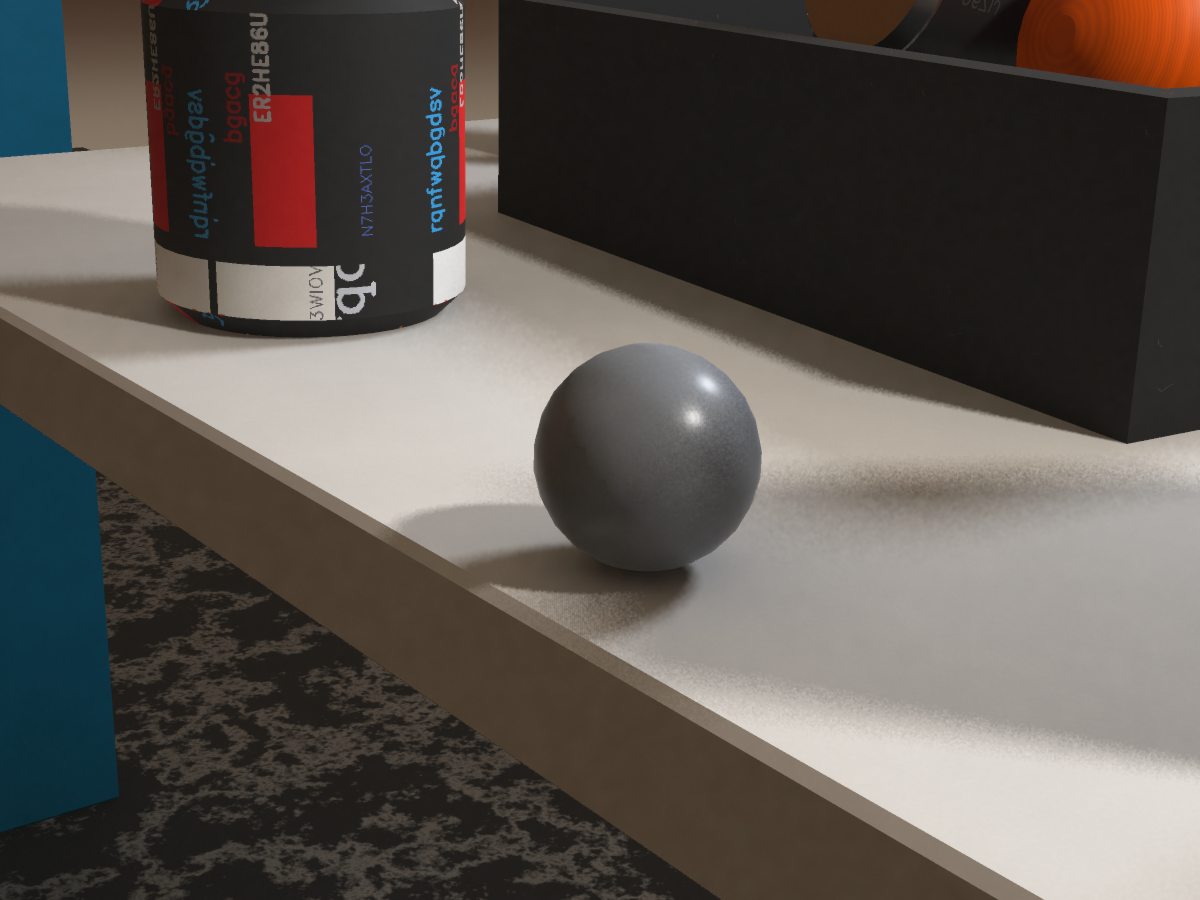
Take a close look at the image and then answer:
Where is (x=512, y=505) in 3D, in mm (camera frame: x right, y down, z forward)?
(-17, 11, 344)

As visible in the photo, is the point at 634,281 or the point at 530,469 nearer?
the point at 530,469

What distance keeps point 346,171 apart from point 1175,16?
0.697 feet

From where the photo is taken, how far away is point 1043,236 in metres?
0.40

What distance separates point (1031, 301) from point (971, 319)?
0.069ft

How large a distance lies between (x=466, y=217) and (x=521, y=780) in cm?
124.9

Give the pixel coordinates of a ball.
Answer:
(647, 457)

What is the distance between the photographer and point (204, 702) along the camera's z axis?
6.406 feet

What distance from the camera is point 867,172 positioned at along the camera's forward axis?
453 mm

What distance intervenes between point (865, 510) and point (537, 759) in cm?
8.7

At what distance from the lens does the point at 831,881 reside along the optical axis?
0.798ft

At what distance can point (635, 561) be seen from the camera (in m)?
0.30

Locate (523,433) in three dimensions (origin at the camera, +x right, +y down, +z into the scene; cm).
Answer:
(-1.7, -0.4, 38.7)

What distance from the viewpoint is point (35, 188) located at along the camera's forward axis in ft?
2.17

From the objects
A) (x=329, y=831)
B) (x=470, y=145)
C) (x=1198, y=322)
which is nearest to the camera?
(x=1198, y=322)

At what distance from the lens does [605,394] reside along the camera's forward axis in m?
0.29

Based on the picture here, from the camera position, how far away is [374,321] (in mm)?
462

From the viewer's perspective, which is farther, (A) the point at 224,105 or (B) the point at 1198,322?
(A) the point at 224,105
